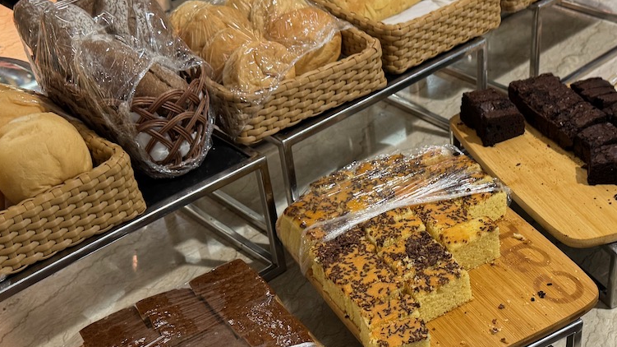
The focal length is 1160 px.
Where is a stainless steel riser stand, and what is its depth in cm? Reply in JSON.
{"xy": [374, 98], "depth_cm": 126.0}
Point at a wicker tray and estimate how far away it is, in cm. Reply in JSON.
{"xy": [434, 24], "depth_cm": 128.5}
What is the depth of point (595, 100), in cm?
133.6
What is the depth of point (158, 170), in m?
1.116
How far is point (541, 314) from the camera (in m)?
1.113
